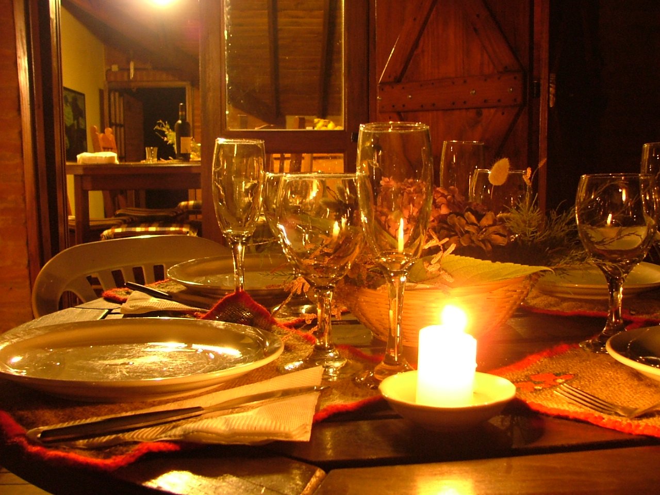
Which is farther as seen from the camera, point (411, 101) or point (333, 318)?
point (411, 101)

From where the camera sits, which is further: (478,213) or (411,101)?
(411,101)

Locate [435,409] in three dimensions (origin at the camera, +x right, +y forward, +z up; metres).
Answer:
(0.08, 0.50, -0.12)

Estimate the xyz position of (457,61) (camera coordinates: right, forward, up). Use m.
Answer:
(0.60, 3.17, 0.88)

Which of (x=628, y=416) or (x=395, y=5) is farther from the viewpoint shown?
(x=395, y=5)

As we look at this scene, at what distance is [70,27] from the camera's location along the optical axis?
25.6ft

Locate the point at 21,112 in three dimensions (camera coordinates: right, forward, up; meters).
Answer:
(-1.34, 2.90, 0.59)

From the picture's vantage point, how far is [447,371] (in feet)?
1.75

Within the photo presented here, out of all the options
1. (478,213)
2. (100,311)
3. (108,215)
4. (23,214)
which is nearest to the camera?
(478,213)

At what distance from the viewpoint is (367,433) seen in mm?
542

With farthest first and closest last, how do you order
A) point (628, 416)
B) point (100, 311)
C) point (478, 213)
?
point (100, 311) > point (478, 213) > point (628, 416)

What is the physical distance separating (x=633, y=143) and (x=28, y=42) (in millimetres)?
3675

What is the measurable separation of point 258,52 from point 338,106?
0.51 metres

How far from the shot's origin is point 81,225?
159 inches

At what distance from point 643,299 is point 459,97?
2.17m

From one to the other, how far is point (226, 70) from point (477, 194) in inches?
95.9

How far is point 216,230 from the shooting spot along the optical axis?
11.1 feet

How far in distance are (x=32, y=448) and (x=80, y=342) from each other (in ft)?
0.86

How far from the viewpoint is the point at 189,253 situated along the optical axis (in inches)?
66.6

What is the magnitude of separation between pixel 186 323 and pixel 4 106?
2.56 metres

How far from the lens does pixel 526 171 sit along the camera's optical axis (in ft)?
3.50

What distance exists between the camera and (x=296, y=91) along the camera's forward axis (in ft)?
11.8

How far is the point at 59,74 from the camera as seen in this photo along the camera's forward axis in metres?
3.10
